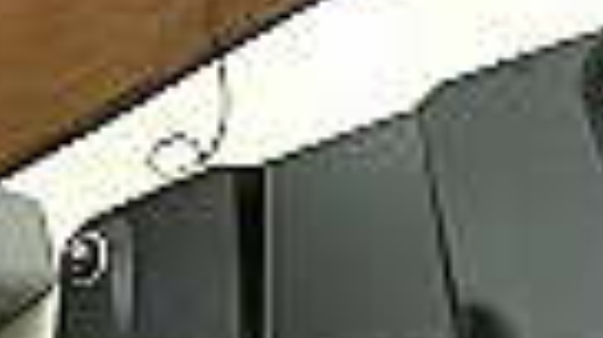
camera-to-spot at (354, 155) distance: 21.6 inches
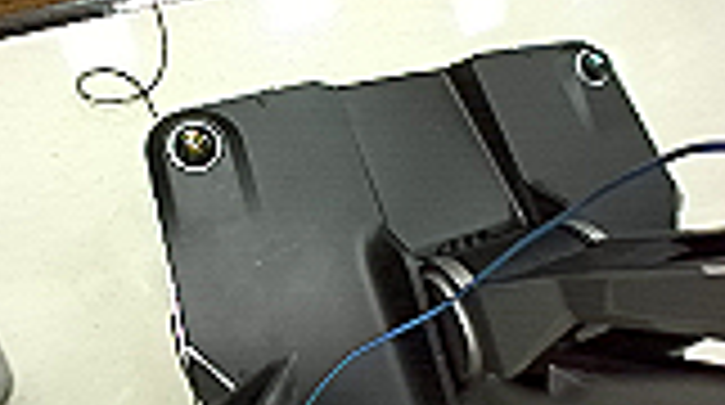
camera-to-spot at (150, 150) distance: 16.0 inches
